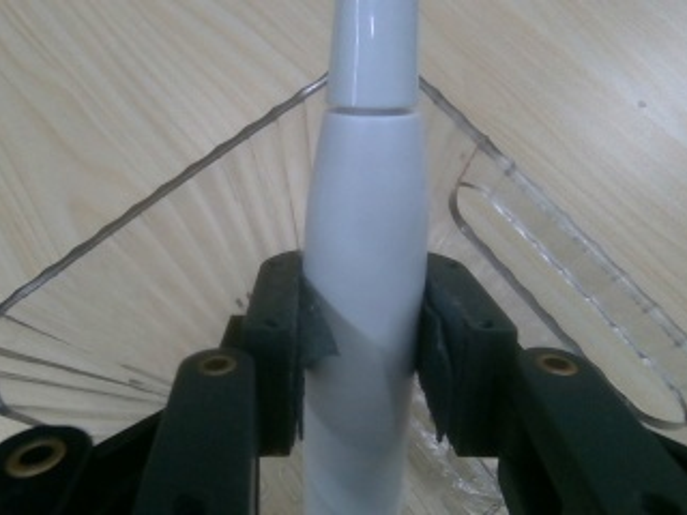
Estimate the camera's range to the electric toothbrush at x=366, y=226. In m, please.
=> Its depth is about 0.082 metres.
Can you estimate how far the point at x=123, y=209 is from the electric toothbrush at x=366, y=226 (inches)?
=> It comes to 6.1 inches.
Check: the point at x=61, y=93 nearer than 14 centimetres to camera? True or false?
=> False.
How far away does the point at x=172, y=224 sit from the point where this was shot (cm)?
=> Approximately 19.7 centimetres.
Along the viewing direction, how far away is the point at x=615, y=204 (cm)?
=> The depth is 21.1 centimetres.
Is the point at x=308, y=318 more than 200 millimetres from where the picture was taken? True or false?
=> False.
